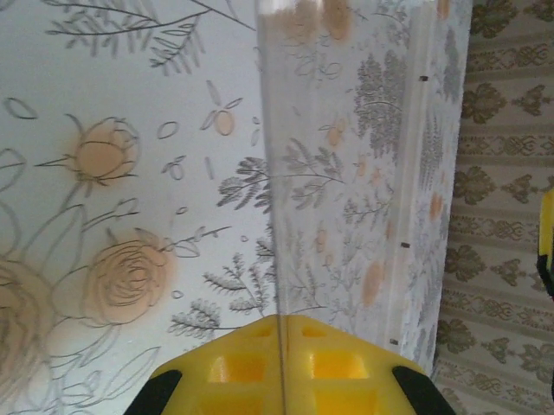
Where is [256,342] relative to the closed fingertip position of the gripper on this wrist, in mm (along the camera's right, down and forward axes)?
(-7, -4, -19)

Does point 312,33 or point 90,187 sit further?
point 312,33

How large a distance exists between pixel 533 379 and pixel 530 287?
0.156 meters

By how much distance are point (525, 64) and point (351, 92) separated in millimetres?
500

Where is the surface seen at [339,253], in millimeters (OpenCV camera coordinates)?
(40, 31, 225)

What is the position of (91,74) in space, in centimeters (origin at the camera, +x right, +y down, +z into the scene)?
(-5.0, -3.5, 8.8)

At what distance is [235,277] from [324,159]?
88 mm

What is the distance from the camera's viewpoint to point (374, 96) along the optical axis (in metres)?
0.242

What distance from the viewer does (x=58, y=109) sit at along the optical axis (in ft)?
0.272

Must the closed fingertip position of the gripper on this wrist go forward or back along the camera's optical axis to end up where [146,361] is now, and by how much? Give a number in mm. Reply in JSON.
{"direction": "forward", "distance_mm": 18}

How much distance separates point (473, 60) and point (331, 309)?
564 mm

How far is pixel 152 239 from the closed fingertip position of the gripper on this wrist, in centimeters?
5.1

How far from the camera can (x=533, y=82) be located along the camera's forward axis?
20.85 inches

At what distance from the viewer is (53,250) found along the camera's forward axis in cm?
8.5

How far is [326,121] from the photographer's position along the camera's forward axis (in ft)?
0.627

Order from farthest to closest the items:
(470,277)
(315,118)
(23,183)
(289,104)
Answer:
(470,277)
(315,118)
(289,104)
(23,183)

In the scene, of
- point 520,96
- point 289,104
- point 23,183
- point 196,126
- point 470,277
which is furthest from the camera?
point 470,277

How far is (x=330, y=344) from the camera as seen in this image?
0.239ft

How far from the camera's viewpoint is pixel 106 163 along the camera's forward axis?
0.308ft

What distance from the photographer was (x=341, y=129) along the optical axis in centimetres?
20.6

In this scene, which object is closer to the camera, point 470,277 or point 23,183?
point 23,183

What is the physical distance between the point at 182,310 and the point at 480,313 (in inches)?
24.90

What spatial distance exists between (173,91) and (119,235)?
4.9cm

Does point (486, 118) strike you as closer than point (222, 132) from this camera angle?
No

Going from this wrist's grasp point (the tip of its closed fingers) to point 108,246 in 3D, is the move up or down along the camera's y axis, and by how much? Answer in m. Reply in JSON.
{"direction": "up", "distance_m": 0.023}

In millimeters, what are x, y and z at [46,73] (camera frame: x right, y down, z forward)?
(-56, -32, 80)

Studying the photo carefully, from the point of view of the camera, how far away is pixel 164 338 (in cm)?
11.7
